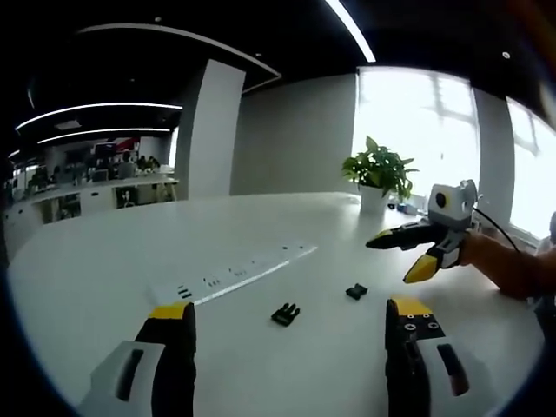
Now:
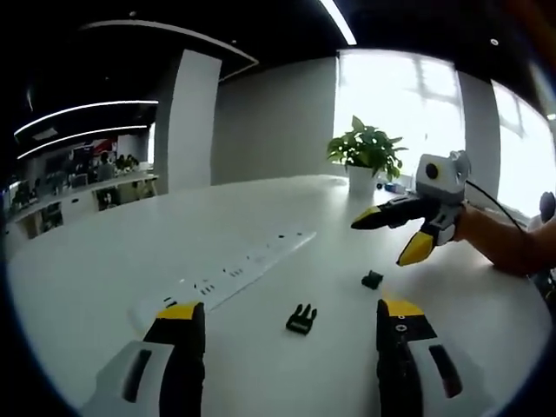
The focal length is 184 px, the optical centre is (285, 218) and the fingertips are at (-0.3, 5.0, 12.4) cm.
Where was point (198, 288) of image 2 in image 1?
[206, 281]
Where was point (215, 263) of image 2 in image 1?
[222, 263]
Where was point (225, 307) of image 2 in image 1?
[221, 300]
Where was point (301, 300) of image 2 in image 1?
[289, 300]
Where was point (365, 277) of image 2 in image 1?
[350, 288]
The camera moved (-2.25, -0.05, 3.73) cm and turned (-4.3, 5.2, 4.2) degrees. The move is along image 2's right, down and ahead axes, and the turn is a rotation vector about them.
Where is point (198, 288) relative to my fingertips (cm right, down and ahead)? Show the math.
Same point in image 1: (206, 281)
Lens distortion: too large to triangulate
Depth by eye ≈ 17.0 cm
Right of the camera ≈ -9.3 cm
Down from the camera ≈ 7.5 cm
From the fingertips = (right, down, depth) - fingertips = (-9.3, 7.5, 17.0) - (-0.3, 5.0, 12.4) = (-9.0, 2.5, 4.6) cm
Would closing now pinch that exact spot? no
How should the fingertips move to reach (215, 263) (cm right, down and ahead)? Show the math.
Same point in image 1: (222, 263)
Lens distortion: small
Without the rotation = (222, 263) rotated by (4.3, -5.2, -4.2) degrees = (207, 255)
Disparity in x = 207 - 215 = -8 px, too small to triangulate
Depth by eye ≈ 21.9 cm
Right of the camera ≈ -8.9 cm
Down from the camera ≈ 5.8 cm
From the fingertips = (right, down, depth) - fingertips = (-8.9, 5.8, 21.9) - (-0.3, 5.0, 12.4) = (-8.6, 0.8, 9.5) cm
Would closing now pinch that exact spot? no
